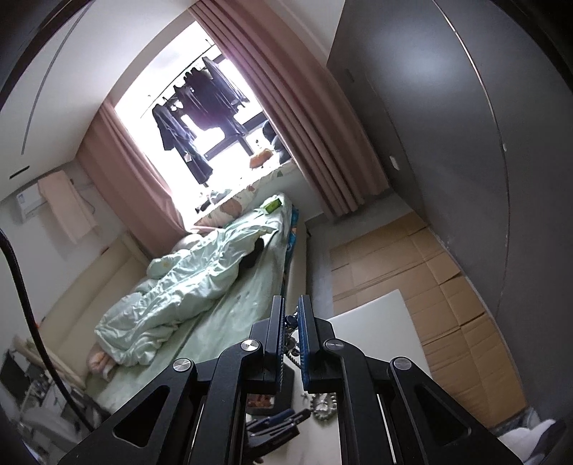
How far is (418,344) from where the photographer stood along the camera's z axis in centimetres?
31.4

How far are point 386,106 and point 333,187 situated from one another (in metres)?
0.859

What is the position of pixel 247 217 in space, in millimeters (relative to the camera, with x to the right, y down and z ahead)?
(-318, -225, 1666)

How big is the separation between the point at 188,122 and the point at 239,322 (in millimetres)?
2513

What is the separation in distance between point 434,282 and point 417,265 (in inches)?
6.09

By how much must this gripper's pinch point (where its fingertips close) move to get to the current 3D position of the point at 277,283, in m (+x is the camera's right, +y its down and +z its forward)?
(-0.052, 0.116, 0.781)

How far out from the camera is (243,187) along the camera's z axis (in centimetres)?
186.8

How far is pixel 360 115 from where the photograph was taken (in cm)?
128.3

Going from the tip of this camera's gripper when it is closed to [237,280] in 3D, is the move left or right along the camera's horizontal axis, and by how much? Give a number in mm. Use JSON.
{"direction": "left", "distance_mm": 230}

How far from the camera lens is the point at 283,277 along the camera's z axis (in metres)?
1.063

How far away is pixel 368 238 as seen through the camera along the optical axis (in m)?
1.391

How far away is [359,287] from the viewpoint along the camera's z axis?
1113 millimetres

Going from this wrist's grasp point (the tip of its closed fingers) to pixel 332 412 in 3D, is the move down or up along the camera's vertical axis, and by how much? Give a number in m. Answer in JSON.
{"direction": "down", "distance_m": 0.256}

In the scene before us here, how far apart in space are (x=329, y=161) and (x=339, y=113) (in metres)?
0.380

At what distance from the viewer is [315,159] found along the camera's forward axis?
4.946 ft

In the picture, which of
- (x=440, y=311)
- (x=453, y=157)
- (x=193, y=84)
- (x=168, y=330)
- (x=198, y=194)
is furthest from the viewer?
(x=198, y=194)

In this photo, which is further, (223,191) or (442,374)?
(223,191)

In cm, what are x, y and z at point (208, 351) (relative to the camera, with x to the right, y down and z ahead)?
(-27.1, 34.9, 64.8)

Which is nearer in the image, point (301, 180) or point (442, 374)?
point (442, 374)

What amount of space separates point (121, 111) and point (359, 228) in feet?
9.211

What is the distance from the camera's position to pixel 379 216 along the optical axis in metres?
1.502

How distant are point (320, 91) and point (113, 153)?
2.018m

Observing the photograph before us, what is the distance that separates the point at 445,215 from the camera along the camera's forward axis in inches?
30.80

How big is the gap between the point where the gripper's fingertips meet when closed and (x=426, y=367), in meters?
0.309

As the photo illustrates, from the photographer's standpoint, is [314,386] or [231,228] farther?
[231,228]

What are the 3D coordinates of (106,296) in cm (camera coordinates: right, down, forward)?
(-188.0, 50.8, 166.1)

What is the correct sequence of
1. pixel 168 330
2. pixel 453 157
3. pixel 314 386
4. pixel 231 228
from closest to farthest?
pixel 314 386, pixel 453 157, pixel 168 330, pixel 231 228
